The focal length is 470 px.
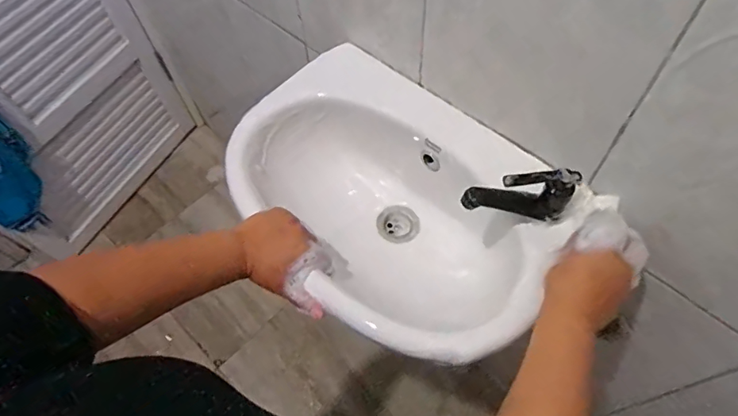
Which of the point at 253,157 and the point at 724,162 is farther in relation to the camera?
the point at 253,157

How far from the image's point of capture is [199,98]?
158.8 centimetres

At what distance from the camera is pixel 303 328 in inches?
50.35

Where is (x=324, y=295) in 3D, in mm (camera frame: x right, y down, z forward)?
(-47, 93, 497)

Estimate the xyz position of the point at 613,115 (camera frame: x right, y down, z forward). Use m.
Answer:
(0.232, -0.088, 0.445)

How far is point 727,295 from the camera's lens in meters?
0.486

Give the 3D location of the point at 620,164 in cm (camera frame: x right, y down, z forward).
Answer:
(25.5, -4.4, 47.5)

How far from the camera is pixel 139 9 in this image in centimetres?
126.4

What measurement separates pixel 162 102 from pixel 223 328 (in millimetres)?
779

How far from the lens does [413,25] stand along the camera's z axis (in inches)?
22.65

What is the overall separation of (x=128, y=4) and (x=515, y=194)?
47.49 inches

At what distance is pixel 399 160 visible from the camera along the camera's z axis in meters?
0.669

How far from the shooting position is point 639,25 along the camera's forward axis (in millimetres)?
374

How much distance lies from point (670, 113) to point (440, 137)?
294 mm

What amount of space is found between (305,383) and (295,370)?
4.3cm

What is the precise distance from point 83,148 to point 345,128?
109.7 cm

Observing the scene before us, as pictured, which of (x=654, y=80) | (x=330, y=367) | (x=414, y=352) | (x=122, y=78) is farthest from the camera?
(x=122, y=78)

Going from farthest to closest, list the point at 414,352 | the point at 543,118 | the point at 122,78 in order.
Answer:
the point at 122,78
the point at 543,118
the point at 414,352

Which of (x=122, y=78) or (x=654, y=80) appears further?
(x=122, y=78)

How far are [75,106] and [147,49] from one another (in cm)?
25.9

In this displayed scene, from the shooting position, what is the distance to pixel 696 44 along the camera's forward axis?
351mm

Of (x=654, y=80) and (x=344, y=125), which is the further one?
(x=344, y=125)

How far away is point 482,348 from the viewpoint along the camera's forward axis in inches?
18.05
